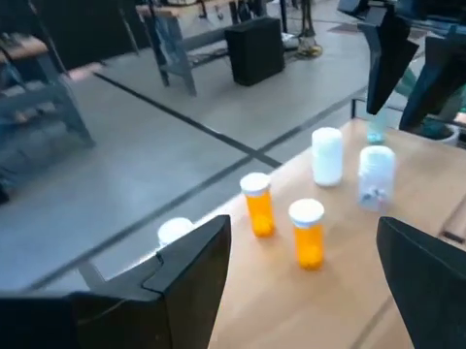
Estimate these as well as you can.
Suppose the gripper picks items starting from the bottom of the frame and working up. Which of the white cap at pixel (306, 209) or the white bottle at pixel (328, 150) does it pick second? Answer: the white bottle
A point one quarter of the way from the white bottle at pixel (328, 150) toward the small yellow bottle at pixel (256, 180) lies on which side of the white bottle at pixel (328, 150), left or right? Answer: left
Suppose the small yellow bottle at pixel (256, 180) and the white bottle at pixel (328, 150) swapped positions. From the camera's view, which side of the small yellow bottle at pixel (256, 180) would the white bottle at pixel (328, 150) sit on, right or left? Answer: left
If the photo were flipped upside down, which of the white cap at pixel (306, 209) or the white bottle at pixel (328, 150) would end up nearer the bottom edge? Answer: the white bottle
